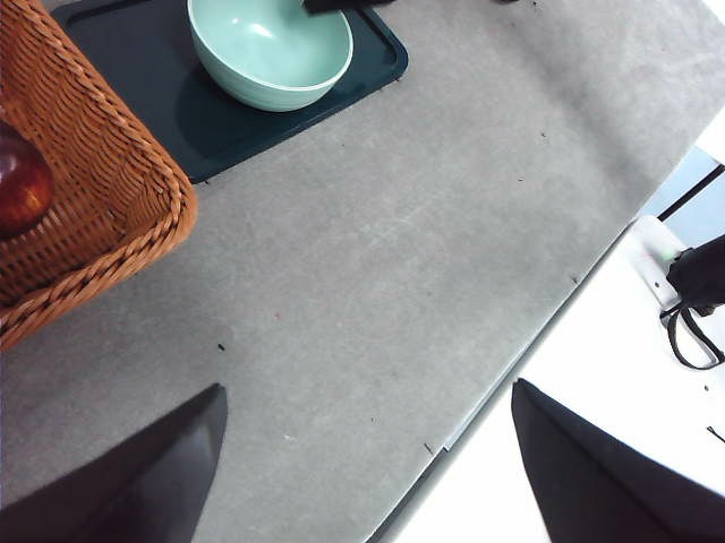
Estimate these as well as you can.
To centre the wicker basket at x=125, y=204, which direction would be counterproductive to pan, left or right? right
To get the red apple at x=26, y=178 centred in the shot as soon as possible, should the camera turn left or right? left
